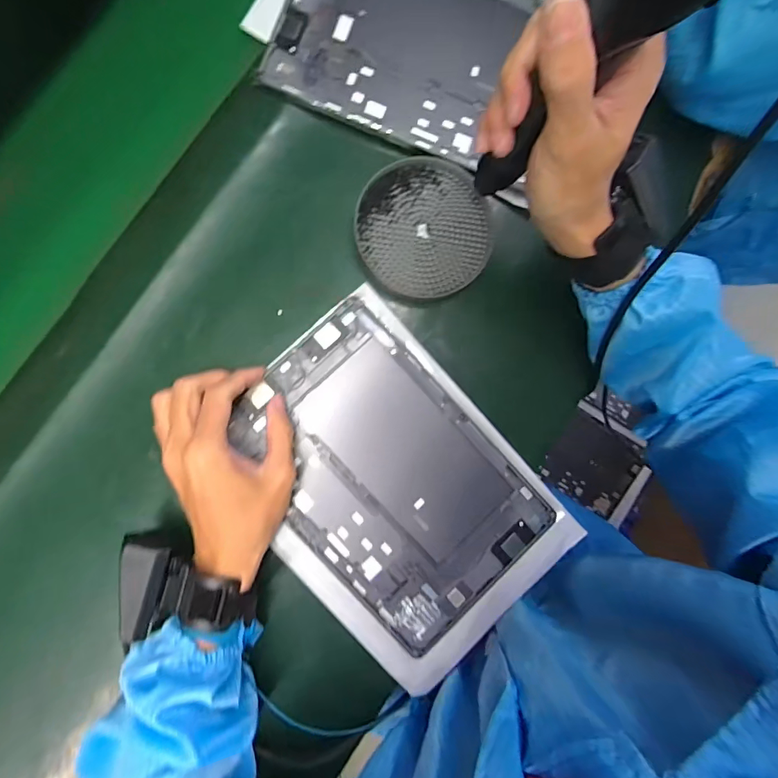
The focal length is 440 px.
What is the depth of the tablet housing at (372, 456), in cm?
36.3
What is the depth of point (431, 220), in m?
0.358
